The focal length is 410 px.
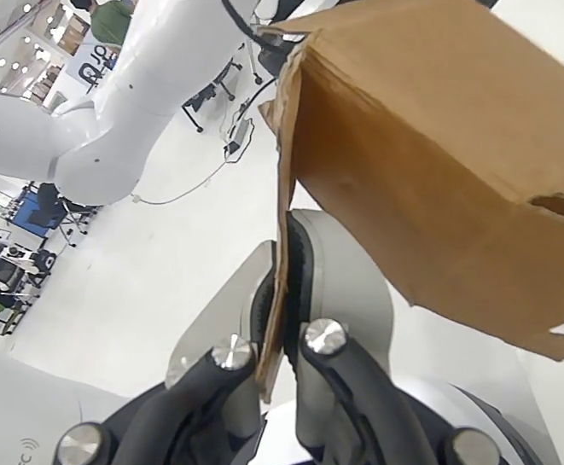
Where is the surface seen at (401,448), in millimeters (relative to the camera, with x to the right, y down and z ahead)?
(20, 35, 65)

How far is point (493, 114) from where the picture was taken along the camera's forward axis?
0.109m

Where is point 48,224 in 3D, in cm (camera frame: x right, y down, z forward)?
(-276.4, -8.5, 480.1)

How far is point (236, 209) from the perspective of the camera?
96.76 inches

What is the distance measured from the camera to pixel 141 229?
3.574 m

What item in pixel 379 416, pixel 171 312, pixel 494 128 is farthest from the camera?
pixel 171 312

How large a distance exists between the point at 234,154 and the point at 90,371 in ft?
5.985

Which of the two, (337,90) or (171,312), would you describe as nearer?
(337,90)

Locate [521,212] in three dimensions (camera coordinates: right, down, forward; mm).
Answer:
(57, -5, 96)

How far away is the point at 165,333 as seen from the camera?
7.756 feet

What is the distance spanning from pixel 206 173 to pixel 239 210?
0.825 m

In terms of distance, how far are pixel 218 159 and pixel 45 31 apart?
4.810 meters

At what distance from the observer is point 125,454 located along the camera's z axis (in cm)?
6.5

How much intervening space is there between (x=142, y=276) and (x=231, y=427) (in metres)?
3.135

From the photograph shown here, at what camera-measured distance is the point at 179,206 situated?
3214mm

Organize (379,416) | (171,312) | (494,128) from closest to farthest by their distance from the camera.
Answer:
(379,416) < (494,128) < (171,312)

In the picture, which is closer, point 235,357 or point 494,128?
point 235,357

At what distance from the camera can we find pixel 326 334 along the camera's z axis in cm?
8.7

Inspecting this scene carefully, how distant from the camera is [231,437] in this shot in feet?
0.278

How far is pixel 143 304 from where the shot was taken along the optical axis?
2774 mm

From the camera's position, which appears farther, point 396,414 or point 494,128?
point 494,128

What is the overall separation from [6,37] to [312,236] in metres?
7.390

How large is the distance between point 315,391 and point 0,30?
7.610 m
